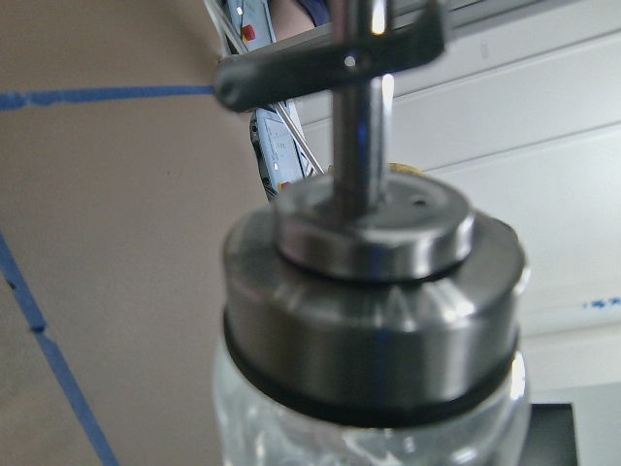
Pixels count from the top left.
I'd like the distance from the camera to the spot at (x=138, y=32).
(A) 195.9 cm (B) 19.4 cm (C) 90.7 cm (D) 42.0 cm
D

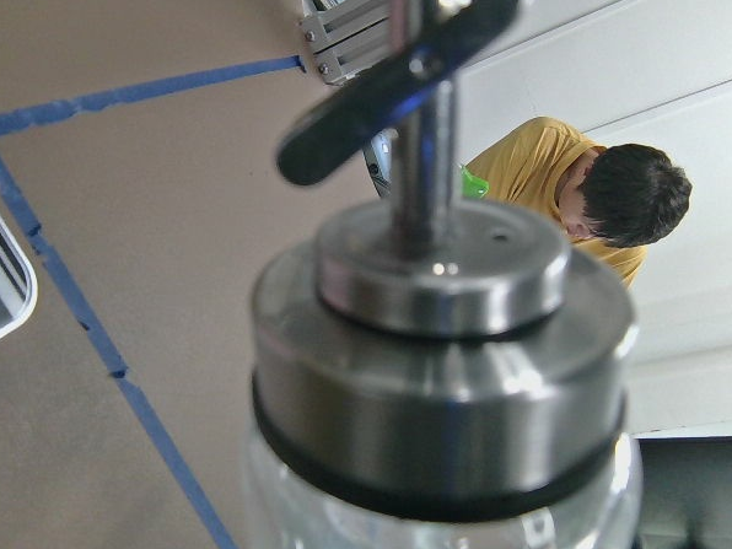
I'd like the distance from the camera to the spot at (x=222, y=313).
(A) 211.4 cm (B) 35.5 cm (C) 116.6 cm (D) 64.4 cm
B

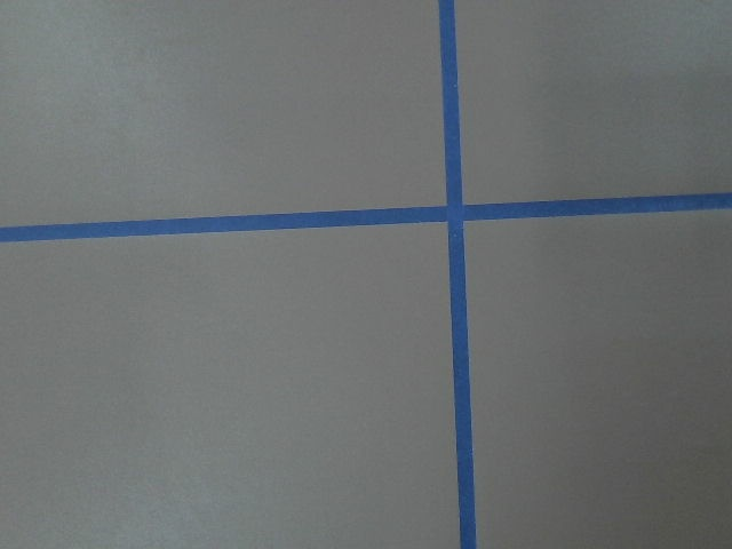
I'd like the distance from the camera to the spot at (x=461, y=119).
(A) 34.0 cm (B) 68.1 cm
A

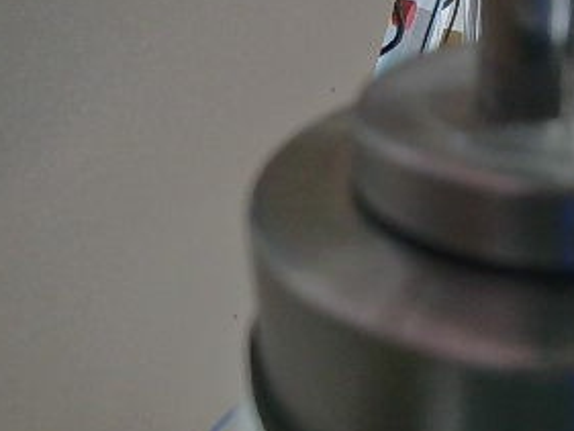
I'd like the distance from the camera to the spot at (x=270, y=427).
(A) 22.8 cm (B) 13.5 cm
A

